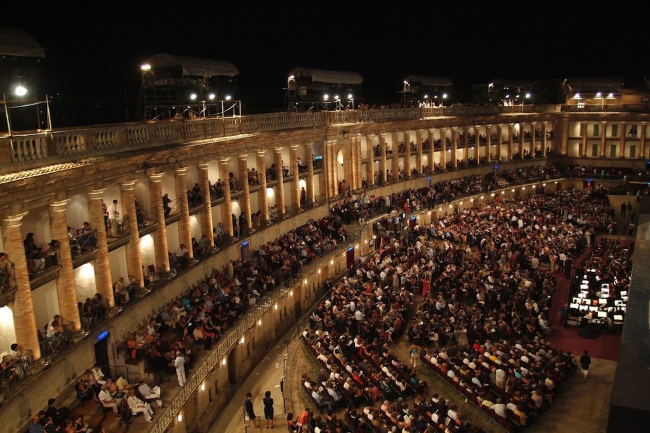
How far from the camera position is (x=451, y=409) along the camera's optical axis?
22.8 metres

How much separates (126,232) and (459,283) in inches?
716

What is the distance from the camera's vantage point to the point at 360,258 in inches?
1551

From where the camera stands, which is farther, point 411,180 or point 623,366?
point 411,180

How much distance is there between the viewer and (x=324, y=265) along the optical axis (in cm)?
3703

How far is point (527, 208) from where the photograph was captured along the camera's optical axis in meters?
50.9

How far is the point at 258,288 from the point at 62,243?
480 inches

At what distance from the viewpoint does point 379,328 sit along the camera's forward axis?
2892cm

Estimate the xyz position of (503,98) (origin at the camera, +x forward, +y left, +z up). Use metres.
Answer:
(72.69, -21.35, 14.11)

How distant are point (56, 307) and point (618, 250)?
33.5 meters

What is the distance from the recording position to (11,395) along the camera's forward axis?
17734 millimetres

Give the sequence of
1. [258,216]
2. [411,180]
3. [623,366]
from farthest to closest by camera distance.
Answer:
1. [411,180]
2. [258,216]
3. [623,366]

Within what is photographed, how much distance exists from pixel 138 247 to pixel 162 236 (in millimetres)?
2134

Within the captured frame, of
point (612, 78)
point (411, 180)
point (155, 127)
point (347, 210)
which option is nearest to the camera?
point (155, 127)

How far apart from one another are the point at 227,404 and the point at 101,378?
7.02m

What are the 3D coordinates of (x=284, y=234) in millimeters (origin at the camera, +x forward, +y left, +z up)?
(39062, 2629, -1182)

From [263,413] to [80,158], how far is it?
497 inches

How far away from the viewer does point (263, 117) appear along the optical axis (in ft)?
120

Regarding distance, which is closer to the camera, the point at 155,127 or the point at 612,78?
the point at 155,127

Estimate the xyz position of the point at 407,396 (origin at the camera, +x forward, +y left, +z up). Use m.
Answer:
(24.64, -3.33, -7.30)

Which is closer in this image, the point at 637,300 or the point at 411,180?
the point at 637,300

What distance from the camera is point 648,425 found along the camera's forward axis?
1258 centimetres

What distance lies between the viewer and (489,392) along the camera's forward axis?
24172 millimetres
